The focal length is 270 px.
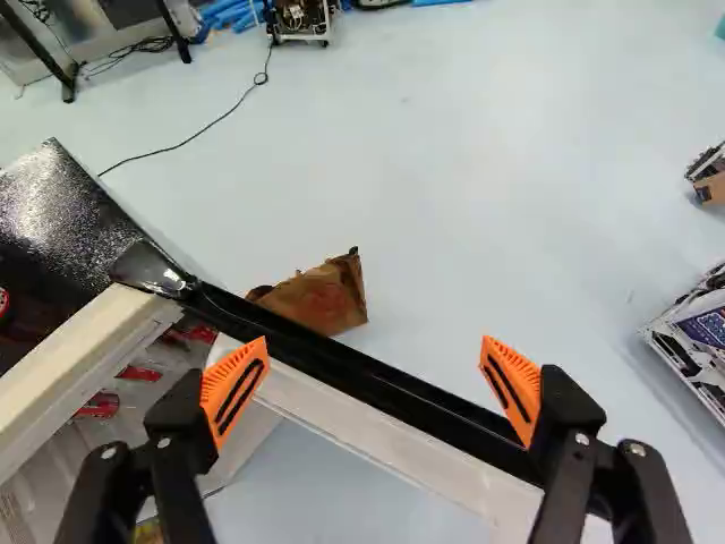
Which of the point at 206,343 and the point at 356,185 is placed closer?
the point at 206,343

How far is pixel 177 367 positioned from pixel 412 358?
75.1 cm

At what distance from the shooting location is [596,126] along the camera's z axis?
167.2 cm

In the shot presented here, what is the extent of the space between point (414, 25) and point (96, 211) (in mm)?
2994

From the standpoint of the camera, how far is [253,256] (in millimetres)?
1281

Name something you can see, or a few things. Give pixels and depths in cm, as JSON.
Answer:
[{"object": "brown paper bag", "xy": [323, 298], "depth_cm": 94.2}]

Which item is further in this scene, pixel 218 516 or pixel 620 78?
pixel 620 78

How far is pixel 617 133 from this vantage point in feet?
5.380

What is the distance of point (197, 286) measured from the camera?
289mm

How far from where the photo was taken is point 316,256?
1277mm

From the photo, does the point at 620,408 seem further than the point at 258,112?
No

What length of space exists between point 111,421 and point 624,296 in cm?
178.8

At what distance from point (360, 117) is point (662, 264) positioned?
71.28 inches

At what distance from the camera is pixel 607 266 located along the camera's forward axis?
1237mm

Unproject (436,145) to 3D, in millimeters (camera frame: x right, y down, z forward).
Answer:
(379, -826, 1606)

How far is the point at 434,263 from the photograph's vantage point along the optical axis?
49.26 inches

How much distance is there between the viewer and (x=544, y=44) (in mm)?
2089

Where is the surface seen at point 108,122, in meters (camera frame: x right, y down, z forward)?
(-1.801, -1.100, 1.778)
